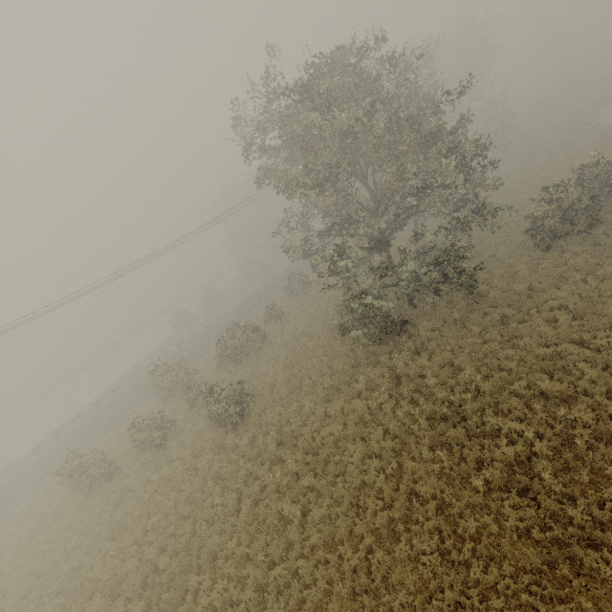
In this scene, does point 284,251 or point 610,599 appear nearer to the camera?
point 610,599

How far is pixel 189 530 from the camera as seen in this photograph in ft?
43.7

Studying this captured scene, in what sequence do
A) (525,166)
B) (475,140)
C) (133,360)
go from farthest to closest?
1. (133,360)
2. (525,166)
3. (475,140)

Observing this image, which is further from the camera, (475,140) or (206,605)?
(475,140)

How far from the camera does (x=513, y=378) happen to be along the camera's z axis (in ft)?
38.9

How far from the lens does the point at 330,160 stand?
14.1 m

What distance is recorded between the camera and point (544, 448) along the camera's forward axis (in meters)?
9.30

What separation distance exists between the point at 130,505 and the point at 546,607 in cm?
1826

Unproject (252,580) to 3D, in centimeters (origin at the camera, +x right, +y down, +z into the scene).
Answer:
(-180, 933, 1038)

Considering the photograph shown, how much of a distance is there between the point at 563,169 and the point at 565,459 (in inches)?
1137

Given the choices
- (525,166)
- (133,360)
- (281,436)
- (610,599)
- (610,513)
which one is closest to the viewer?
(610,599)

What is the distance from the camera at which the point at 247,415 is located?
62.7ft

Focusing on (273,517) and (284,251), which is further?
(284,251)

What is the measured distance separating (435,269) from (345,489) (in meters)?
11.3

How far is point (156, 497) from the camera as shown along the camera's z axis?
16.4 meters

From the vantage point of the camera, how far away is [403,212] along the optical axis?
17328 millimetres

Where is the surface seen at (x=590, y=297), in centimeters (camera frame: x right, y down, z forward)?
(1292, -37, 1390)
